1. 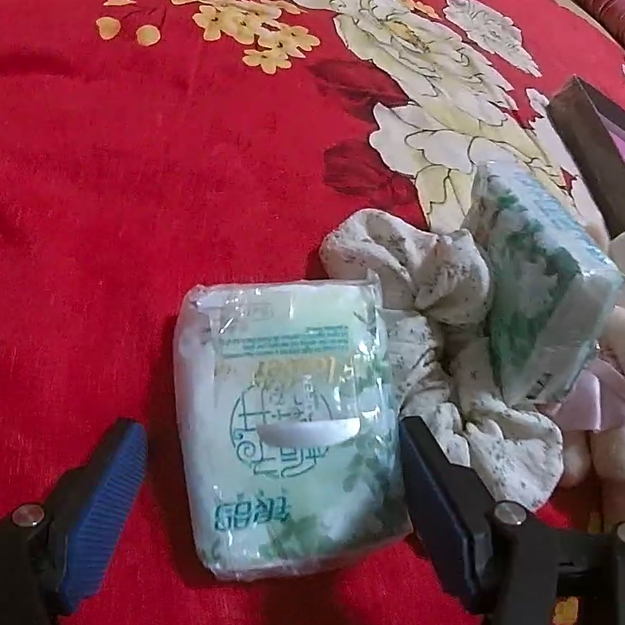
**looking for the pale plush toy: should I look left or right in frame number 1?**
Right

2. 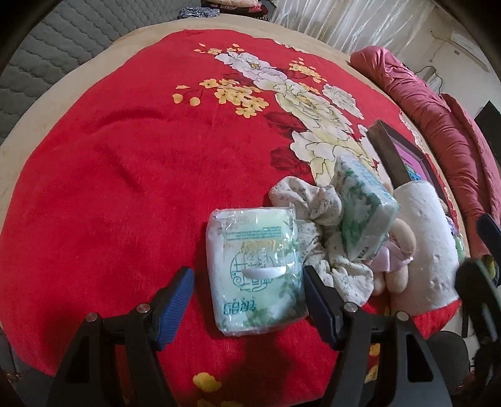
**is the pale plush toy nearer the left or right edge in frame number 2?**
Right

